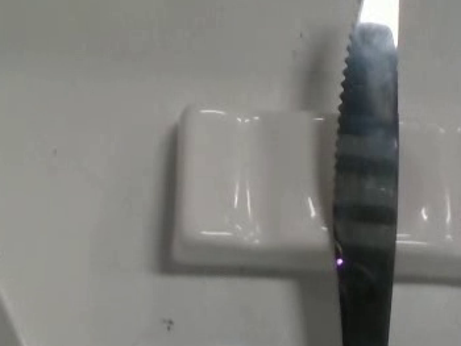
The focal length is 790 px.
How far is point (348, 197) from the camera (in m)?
0.219
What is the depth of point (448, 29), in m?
0.255
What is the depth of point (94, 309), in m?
0.228
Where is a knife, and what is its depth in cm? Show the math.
Position in the image: (368, 242)
Edges: (339, 282), (393, 284)
Size in the image = sqrt((393 - 339)^2 + (284 - 282)^2) = 54 px
True size ≈ 1.5 cm
Depth = focal length * true size / size in the image = 790 * 1.5 / 54 = 21.9 cm
